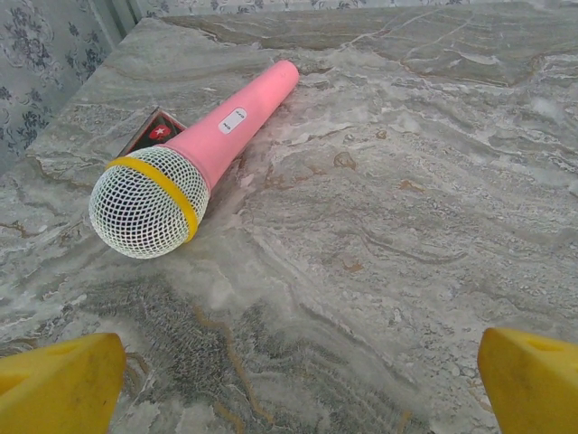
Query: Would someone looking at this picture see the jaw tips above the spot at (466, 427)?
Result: yes
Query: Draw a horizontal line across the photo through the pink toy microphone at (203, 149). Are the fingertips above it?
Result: no
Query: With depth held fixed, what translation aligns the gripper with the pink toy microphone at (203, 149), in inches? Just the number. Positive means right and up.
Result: (-2.0, 0.9)
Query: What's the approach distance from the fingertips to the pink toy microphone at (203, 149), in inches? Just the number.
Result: 4.6
